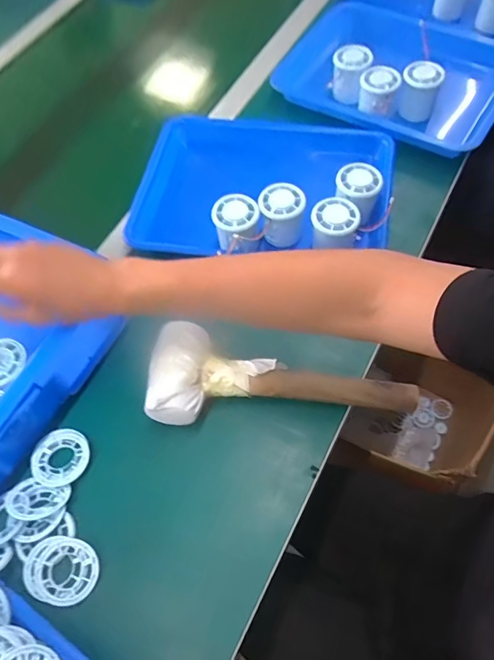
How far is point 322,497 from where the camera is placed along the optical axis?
62.4 centimetres

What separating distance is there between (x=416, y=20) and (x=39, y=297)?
770 millimetres

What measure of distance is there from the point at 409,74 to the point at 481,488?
65.3cm

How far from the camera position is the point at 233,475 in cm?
45.2

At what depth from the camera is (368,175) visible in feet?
1.90

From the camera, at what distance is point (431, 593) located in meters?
0.48

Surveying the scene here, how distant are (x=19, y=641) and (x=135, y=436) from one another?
200 mm

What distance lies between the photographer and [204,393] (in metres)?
0.48

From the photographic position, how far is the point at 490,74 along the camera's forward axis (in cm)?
74.8

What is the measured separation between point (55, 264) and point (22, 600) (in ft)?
0.98

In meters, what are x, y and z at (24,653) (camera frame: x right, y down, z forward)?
(-0.189, 0.274, 0.362)

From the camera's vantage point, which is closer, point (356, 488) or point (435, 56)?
point (356, 488)

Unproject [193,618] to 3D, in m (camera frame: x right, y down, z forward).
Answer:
(-0.050, 0.267, 0.392)

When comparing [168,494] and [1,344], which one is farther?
[1,344]

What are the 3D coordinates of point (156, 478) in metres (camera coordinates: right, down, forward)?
(-0.092, 0.152, 0.448)

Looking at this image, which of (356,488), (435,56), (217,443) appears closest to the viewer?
(217,443)

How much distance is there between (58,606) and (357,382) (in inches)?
14.05

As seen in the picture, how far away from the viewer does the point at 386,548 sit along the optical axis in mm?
553

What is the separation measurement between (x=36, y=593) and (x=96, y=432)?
160 millimetres

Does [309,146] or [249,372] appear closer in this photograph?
[249,372]

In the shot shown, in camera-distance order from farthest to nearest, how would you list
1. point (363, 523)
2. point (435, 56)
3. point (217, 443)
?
point (435, 56) > point (363, 523) > point (217, 443)

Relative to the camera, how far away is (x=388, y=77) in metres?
0.68

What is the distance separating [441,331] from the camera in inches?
12.16
